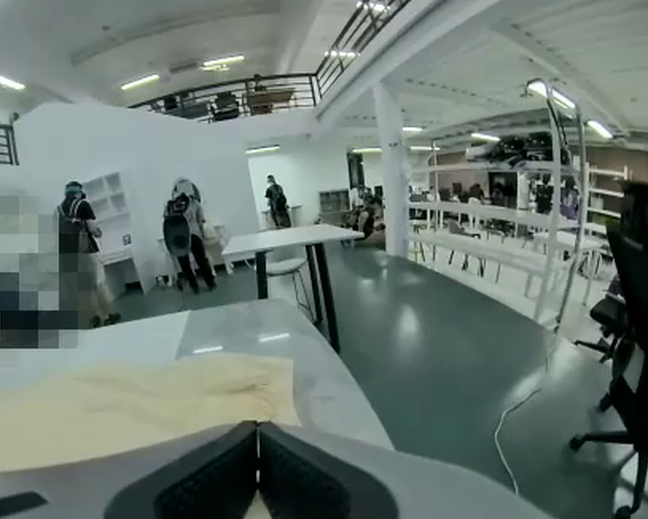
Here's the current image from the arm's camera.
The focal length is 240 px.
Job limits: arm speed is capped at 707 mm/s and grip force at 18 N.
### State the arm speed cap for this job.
707 mm/s

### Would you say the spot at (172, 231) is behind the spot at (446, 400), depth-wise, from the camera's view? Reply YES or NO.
YES

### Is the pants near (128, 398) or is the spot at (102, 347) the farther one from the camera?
The spot at (102, 347)

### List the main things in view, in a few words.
Gripper, cream cloth, tables, people, backpacks, white shelving, office chairs, cable

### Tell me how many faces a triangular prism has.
A triangular prism has five faces.

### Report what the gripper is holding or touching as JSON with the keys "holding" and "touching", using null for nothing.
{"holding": null, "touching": null}

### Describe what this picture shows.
A gripper is above a pale table with a cream cloth on it, in a large white-walled room with a green floor, where people with backpacks stand in the background.

